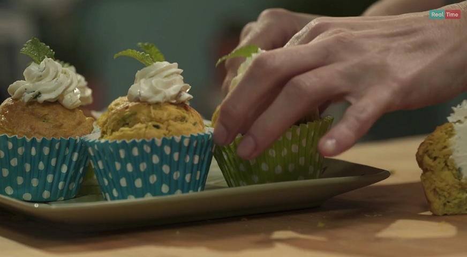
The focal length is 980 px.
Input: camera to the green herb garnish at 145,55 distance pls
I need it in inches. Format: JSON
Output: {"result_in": 22.4}
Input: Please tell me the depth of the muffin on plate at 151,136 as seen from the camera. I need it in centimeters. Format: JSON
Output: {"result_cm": 53.7}
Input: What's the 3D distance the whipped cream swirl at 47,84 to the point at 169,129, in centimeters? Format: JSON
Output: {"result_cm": 9.3}
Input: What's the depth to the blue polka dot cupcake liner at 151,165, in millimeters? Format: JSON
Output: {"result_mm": 536}
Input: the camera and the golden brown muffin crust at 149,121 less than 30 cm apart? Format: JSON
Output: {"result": false}
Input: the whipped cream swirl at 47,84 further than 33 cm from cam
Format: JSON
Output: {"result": true}
